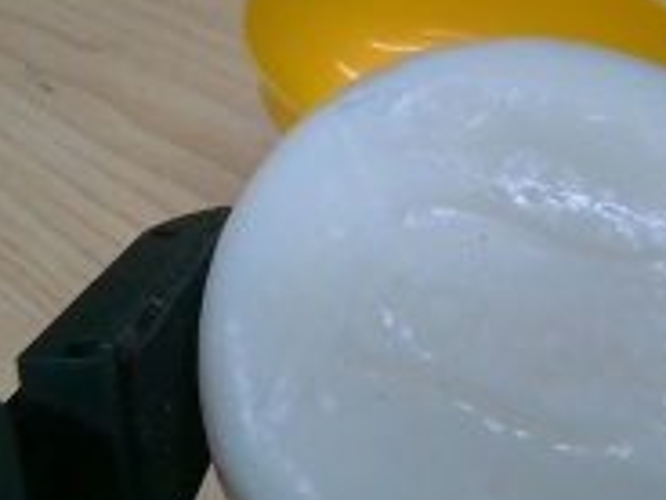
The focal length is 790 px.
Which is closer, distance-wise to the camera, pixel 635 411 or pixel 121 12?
pixel 635 411

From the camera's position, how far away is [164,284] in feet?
0.265

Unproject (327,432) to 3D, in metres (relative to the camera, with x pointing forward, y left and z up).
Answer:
(0.069, 0.000, -0.016)

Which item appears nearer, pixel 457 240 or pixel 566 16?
pixel 457 240

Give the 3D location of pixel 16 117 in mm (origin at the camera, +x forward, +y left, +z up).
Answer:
(274, 103, 44)

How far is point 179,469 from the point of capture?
79 millimetres

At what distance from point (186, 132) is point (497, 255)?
20.0 cm

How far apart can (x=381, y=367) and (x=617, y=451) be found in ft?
0.070

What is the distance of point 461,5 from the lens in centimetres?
20.5

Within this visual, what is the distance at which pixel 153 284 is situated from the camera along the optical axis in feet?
0.263

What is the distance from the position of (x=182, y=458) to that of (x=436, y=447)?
2.7cm

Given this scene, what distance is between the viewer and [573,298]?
0.222 feet

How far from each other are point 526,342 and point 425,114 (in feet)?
0.081

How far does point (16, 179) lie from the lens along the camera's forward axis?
26.0cm

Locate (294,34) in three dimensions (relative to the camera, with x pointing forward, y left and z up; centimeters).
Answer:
(20.8, 0.9, 5.6)

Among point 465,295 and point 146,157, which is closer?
point 465,295

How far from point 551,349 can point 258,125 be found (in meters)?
0.196

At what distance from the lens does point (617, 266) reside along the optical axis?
0.068 meters

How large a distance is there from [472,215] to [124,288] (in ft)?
0.114

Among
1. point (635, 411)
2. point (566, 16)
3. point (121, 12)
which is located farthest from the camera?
point (121, 12)

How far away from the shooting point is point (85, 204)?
0.820ft

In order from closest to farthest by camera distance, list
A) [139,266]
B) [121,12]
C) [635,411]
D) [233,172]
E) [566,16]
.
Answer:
[635,411] → [139,266] → [566,16] → [233,172] → [121,12]

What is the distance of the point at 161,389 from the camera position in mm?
76
